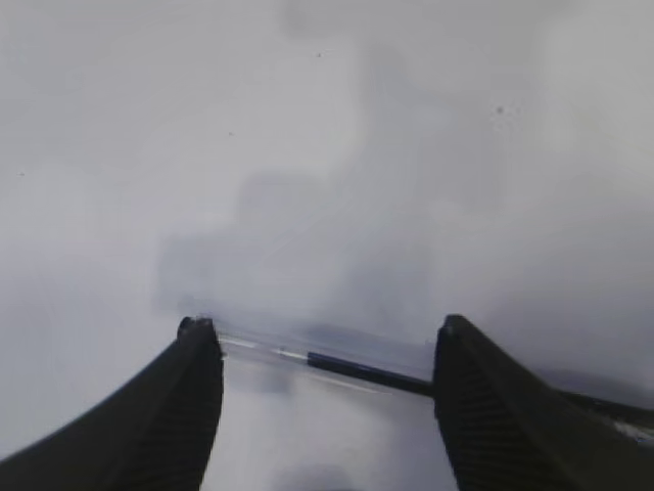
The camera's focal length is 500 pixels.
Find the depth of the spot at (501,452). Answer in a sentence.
Seen from the camera, the spot at (501,452) lies at a depth of 8 cm.
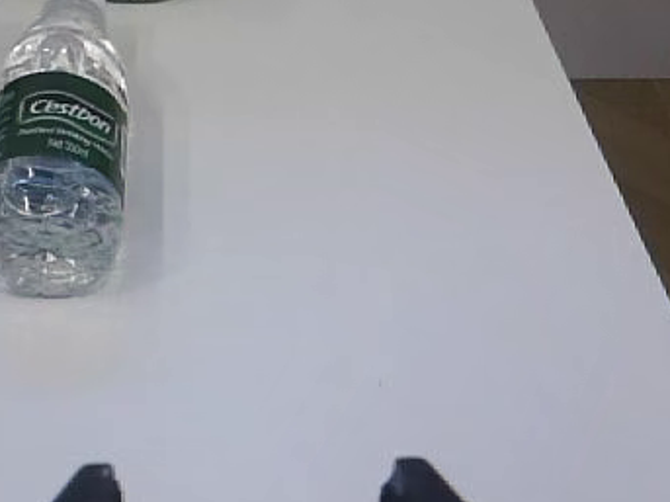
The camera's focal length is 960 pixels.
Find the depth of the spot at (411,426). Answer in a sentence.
Seen from the camera, the spot at (411,426) lies at a depth of 39 cm.
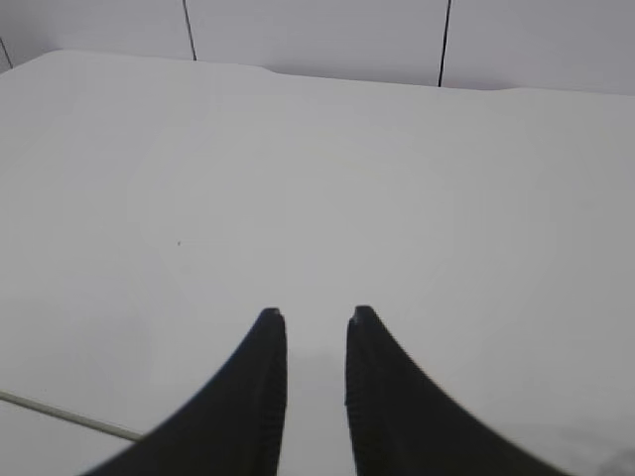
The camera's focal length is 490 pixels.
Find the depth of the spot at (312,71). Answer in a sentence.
Seen from the camera, the spot at (312,71) lies at a depth of 73 cm.
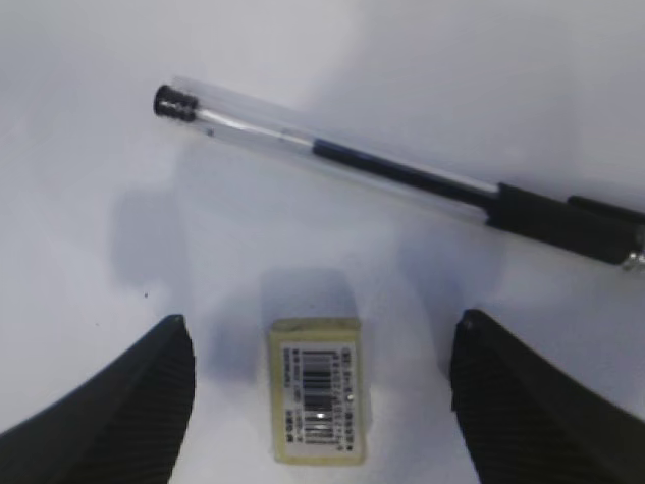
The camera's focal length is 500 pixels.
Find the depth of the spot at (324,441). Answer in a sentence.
Seen from the camera, the spot at (324,441) lies at a depth of 12 cm.
